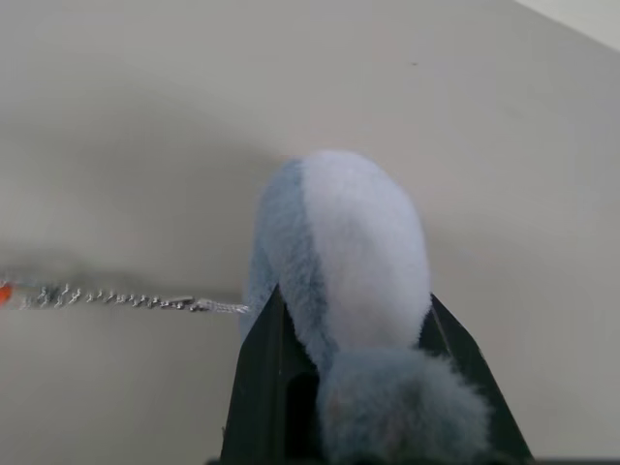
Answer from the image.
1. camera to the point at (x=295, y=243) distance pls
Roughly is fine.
7 cm.
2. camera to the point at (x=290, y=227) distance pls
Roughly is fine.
7 cm.
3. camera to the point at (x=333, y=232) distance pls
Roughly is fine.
7 cm.
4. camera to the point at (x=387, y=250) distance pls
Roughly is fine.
7 cm.
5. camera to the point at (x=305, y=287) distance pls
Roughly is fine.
7 cm.
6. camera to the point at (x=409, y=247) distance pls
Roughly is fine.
7 cm.
